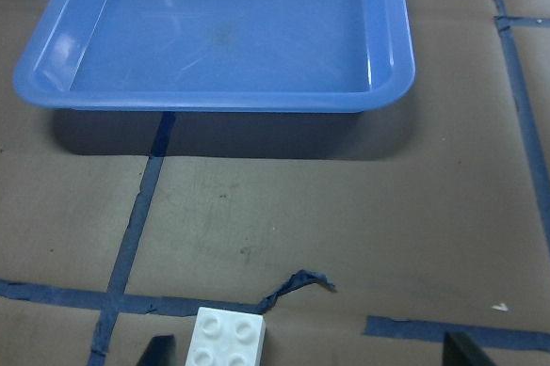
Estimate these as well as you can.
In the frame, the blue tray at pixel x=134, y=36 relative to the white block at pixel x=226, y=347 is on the left.
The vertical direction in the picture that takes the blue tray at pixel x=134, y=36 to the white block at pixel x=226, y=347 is down.
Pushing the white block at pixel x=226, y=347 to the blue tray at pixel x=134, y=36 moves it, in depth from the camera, farther
